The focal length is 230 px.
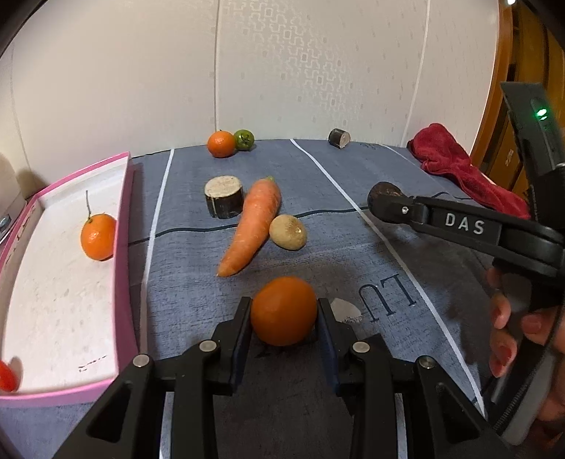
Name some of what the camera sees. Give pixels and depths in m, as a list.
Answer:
- round orange tangerine (283, 310): 0.097 m

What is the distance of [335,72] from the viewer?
0.989 feet

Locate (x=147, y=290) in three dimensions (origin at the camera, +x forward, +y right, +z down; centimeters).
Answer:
(13.1, -9.3, 4.0)

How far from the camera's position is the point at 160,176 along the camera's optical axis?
250mm

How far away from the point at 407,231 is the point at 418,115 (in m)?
0.37

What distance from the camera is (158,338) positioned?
0.11 m

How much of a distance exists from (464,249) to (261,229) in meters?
0.22

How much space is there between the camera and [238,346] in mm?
75

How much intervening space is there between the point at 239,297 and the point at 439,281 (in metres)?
0.16

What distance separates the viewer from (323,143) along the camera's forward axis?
14.49 inches

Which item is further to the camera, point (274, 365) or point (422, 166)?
point (422, 166)

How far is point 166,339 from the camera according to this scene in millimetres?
109

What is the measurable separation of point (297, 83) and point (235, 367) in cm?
36.9

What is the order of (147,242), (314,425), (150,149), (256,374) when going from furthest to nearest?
(150,149) → (147,242) → (256,374) → (314,425)

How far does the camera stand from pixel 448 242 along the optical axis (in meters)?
0.19

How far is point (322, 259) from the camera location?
0.548 feet

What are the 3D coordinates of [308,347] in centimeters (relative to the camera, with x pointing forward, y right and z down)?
(11.5, 1.5, 6.7)

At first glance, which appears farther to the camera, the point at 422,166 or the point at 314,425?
the point at 422,166
